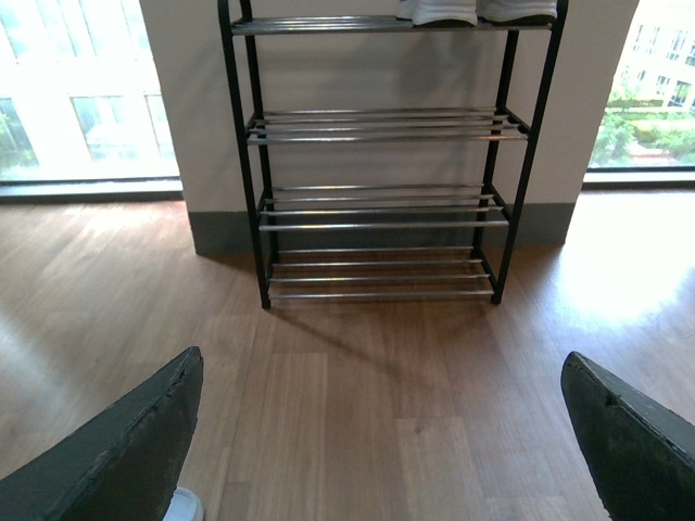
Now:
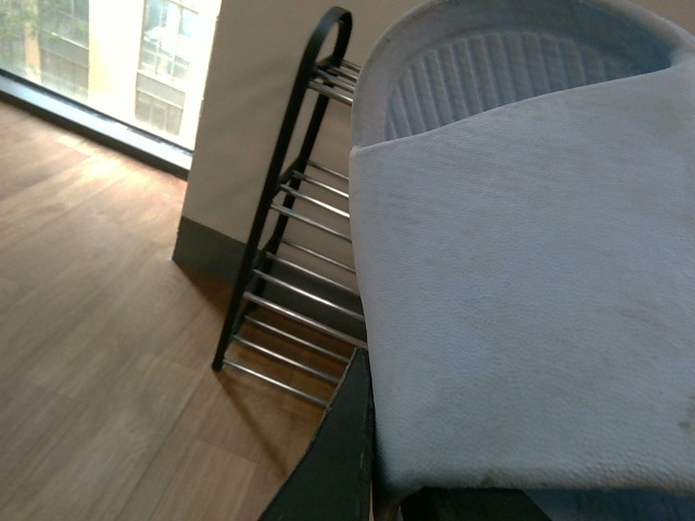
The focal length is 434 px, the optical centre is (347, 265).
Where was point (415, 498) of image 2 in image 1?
on the gripper
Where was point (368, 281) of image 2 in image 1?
moved
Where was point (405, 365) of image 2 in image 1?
moved
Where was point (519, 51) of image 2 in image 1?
out of view
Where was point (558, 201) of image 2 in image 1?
out of view
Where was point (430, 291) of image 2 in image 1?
out of view
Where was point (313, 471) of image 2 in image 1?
on the gripper
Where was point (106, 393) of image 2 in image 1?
hidden
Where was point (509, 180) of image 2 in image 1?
out of view
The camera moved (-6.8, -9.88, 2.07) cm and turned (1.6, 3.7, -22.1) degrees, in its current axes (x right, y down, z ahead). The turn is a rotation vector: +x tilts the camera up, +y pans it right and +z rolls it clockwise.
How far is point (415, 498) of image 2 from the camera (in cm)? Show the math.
Same point in image 1: it moves with the camera, so can't triangulate
Depth ≈ 6.3 cm
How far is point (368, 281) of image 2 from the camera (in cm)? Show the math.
Same point in image 1: it moved, so can't triangulate
Depth ≈ 8.3 cm
